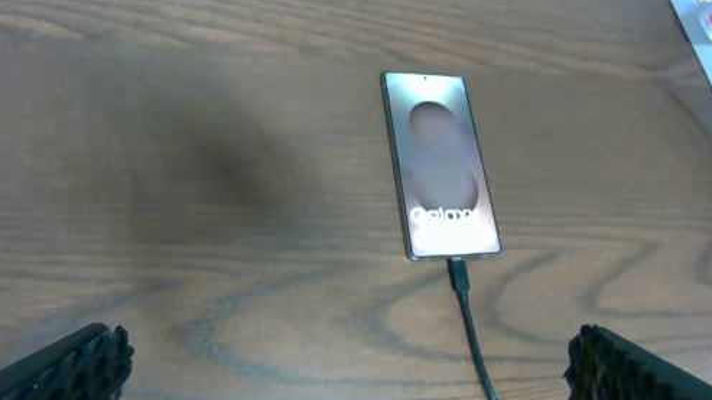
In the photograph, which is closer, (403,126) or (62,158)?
(62,158)

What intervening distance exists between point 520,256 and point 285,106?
22.2 cm

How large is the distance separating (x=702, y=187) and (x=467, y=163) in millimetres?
275

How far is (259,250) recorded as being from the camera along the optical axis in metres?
0.32

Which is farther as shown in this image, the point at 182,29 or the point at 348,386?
the point at 182,29

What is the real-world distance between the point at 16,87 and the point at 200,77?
119 mm

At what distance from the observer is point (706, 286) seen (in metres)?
0.43

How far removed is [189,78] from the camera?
0.34 meters

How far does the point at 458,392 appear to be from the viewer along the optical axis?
12.79 inches

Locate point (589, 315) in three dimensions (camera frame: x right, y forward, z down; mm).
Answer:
(187, 379, 93)

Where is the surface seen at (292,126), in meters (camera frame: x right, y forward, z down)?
(-0.049, 0.357, -0.056)

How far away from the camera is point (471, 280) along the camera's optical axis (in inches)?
14.08

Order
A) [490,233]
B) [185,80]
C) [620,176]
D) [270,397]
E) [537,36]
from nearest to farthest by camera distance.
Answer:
[270,397] < [185,80] < [490,233] < [620,176] < [537,36]

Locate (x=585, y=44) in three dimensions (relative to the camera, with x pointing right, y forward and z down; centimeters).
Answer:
(24.7, 50.2, -16.8)

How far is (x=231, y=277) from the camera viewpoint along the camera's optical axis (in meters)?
0.30

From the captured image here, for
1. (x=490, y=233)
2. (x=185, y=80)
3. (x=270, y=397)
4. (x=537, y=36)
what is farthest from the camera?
(x=537, y=36)

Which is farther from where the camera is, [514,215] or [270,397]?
[514,215]

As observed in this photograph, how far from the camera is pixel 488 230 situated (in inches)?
14.64

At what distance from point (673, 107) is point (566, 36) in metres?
0.14

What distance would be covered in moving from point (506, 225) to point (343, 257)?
0.470 ft

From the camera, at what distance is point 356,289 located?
1.074 ft

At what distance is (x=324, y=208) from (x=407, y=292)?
0.09m

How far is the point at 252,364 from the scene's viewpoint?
0.954 feet
